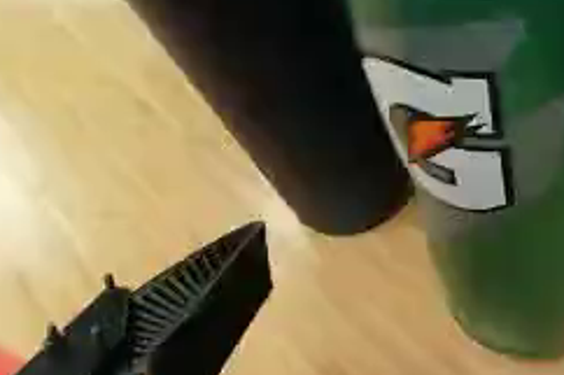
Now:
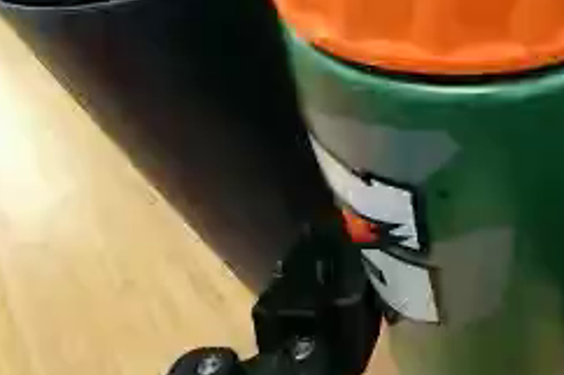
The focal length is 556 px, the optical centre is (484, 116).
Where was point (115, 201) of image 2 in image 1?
[166, 170]
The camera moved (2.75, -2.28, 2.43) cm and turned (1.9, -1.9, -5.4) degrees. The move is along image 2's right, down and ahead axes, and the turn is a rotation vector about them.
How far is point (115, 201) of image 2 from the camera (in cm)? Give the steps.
Match in image 1: (166, 170)
Lens distortion: small
Without the rotation = (166, 170) rotated by (-1.9, 1.9, 5.4) degrees = (185, 159)
Shift in x = 185 - 115 = 70 px
Pixels from centre = 185 - 484 = -299 px
Depth = (focal length * move right - pixels from centre * move ahead) / shift = (556 * 2.75 - (-299) * 2.43) / 70 = (1529 - (-726.57)) / 70 = 2255.57 / 70 = 32.2 cm
